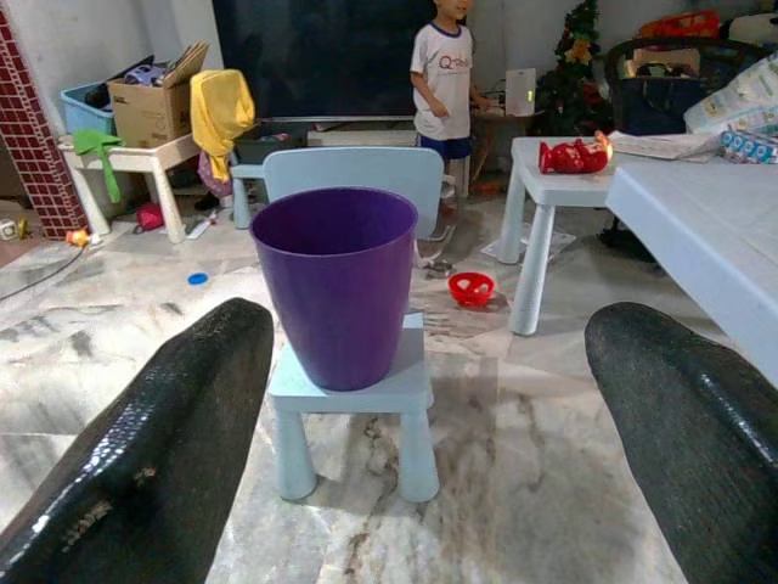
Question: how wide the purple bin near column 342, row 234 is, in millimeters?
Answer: Around 242 mm.

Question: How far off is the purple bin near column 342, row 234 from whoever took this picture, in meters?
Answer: Around 0.988 m.

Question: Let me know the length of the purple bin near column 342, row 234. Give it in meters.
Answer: Around 0.375 m.

